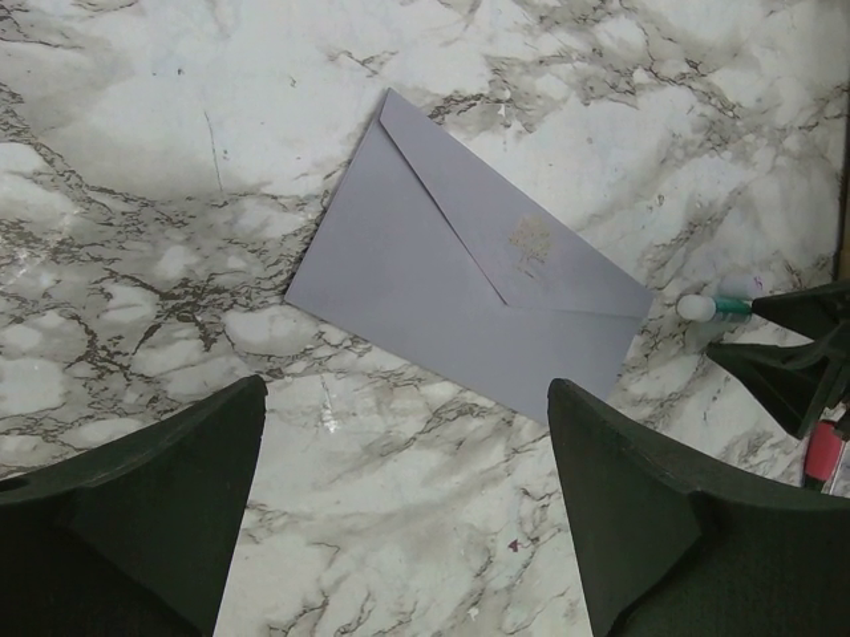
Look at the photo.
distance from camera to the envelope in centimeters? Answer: 26.7 cm.
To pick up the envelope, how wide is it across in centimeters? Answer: 10.9 cm.
